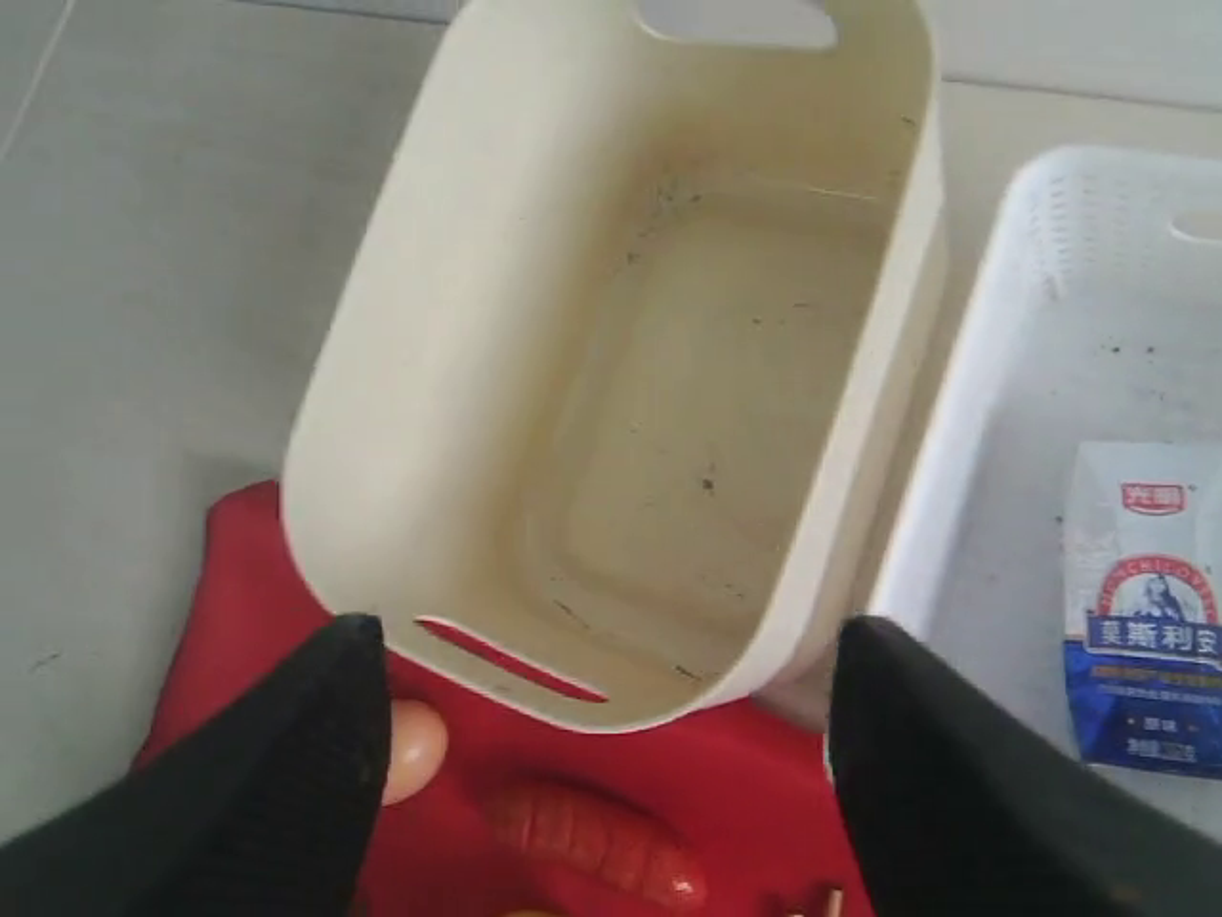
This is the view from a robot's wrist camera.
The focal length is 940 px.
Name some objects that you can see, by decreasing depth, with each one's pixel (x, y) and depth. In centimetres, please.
- beige plastic basket: [604, 405]; 43.2 cm
- red cloth: [747, 788]; 36.3 cm
- red sausage: [615, 843]; 36.0 cm
- white plastic basket: [1095, 312]; 35.8 cm
- blue and white packet: [1142, 522]; 29.4 cm

